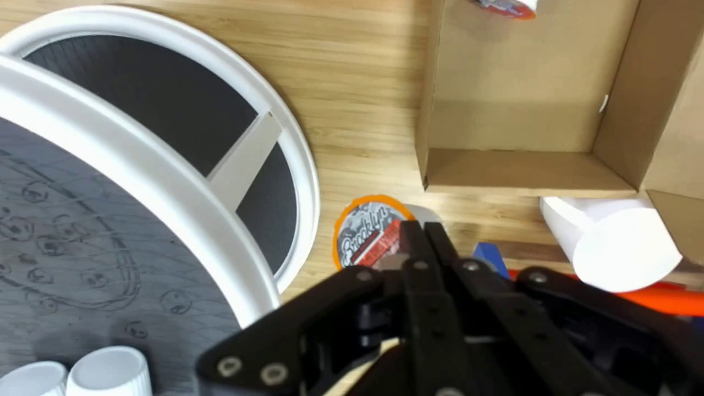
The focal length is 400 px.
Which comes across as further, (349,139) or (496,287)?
(349,139)

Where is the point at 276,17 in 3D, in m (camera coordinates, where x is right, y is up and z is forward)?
(-0.056, 0.135, 0.299)

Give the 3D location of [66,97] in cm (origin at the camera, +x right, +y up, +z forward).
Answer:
(-11.1, 4.0, 15.7)

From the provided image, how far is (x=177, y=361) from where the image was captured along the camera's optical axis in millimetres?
230

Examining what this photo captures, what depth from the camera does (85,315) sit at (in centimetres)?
21.7

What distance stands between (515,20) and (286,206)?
0.755 feet

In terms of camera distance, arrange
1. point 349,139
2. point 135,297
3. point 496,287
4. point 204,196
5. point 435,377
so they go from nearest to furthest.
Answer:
1. point 435,377
2. point 496,287
3. point 204,196
4. point 135,297
5. point 349,139

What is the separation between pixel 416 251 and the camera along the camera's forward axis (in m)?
0.140

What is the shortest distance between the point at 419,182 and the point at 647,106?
0.555 ft

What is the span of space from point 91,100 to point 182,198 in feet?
0.170

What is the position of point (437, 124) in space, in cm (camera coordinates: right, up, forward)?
(7.0, 6.2, 33.1)

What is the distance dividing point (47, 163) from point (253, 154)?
0.104m

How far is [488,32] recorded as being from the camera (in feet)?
0.972

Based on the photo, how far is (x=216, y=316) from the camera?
0.210 metres

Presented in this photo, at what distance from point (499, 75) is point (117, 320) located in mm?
303

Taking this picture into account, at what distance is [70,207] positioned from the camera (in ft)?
0.595

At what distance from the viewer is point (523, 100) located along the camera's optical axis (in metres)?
0.318

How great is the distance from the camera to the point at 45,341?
0.747 ft

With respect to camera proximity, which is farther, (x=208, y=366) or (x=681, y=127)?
(x=681, y=127)

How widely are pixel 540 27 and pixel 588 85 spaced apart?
6.0 cm

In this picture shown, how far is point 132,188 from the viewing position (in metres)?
0.163

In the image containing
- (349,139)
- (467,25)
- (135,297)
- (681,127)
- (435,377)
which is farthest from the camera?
(349,139)
